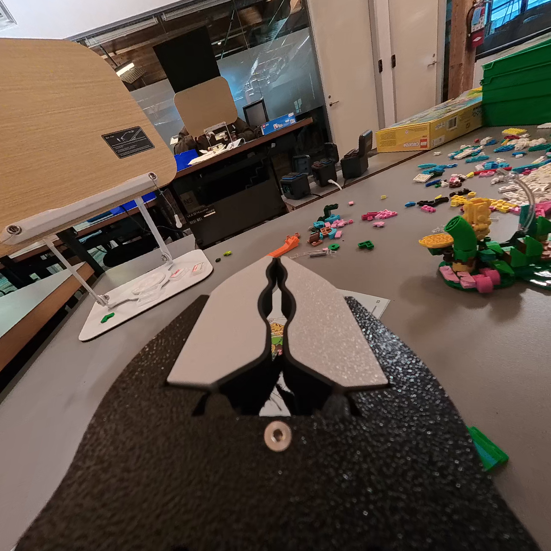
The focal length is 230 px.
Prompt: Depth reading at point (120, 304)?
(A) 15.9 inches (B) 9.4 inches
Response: (A) 15.9 inches

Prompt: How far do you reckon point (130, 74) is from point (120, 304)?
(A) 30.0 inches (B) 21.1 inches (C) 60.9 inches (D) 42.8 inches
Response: (C) 60.9 inches

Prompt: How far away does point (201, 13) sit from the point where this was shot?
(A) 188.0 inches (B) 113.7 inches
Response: (B) 113.7 inches

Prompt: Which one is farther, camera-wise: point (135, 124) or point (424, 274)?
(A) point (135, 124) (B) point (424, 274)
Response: (A) point (135, 124)

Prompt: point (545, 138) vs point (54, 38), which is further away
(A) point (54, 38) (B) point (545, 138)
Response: (A) point (54, 38)

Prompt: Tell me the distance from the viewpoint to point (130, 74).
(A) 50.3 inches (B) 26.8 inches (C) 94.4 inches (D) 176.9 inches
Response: (A) 50.3 inches

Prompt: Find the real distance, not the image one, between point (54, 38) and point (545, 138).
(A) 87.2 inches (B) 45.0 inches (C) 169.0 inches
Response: (C) 169.0 inches

